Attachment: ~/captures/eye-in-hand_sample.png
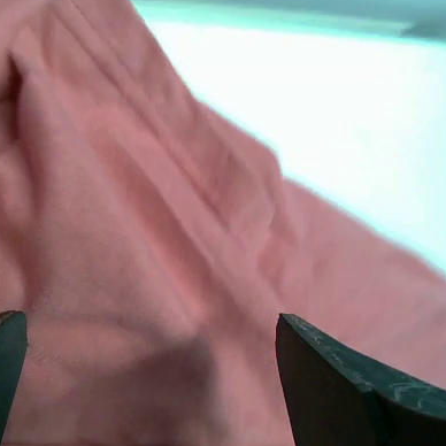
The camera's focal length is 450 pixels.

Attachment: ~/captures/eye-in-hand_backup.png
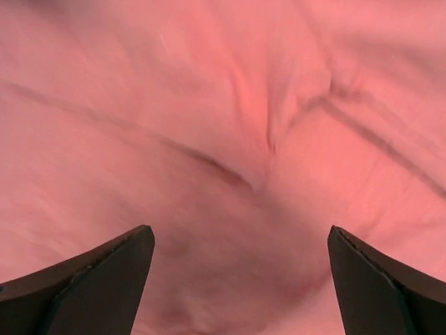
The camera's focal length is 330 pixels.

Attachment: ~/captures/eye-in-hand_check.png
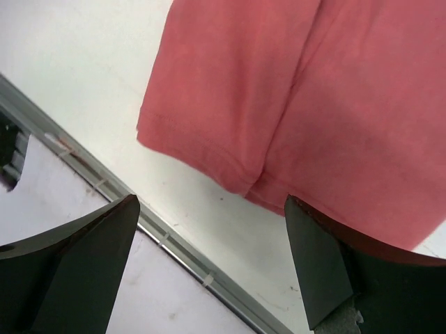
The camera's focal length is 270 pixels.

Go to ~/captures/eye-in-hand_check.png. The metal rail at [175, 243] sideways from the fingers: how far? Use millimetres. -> 45 millimetres to the left.
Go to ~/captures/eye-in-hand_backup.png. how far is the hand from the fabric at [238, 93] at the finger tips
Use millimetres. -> 101 millimetres.
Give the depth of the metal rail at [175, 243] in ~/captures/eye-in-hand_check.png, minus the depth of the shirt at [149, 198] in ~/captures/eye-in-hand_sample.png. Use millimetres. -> 99 millimetres.
